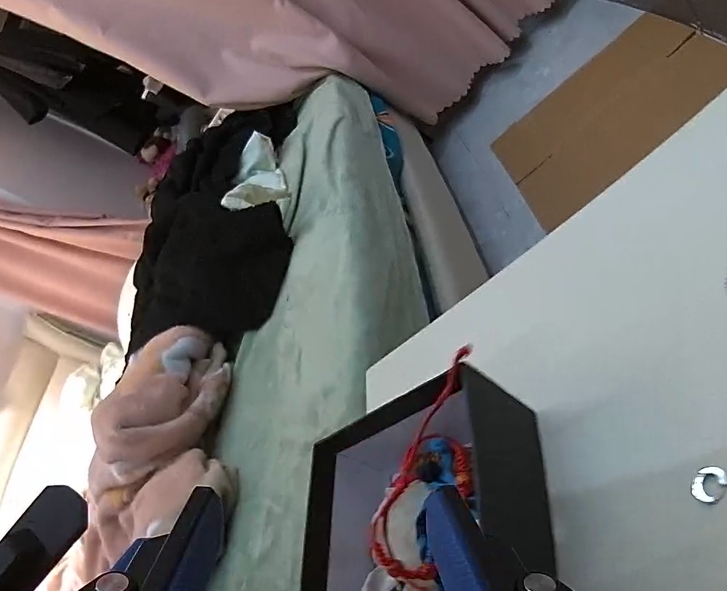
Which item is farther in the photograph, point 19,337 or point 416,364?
point 19,337

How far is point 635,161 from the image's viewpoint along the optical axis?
29.37 inches

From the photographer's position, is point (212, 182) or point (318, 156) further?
point (212, 182)

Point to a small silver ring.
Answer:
[710,484]

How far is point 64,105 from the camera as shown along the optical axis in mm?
1565

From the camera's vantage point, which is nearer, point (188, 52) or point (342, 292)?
point (342, 292)

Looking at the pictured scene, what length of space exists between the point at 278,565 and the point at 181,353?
1.100 feet

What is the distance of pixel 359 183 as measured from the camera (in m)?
0.648

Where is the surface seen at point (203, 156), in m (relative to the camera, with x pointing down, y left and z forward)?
(-0.383, 0.410, 1.108)

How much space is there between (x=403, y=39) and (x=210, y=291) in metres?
1.004

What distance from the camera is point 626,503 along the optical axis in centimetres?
13.9

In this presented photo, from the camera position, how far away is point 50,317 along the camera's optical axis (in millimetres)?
1967

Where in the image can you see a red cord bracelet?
(403,523)

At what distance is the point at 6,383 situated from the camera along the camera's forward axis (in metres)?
1.686

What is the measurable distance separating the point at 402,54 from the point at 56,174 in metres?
1.693

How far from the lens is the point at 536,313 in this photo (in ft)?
0.750

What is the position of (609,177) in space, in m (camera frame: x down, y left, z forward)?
(-0.257, -0.491, 0.788)

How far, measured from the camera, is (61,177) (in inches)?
70.62

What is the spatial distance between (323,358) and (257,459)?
0.119 meters
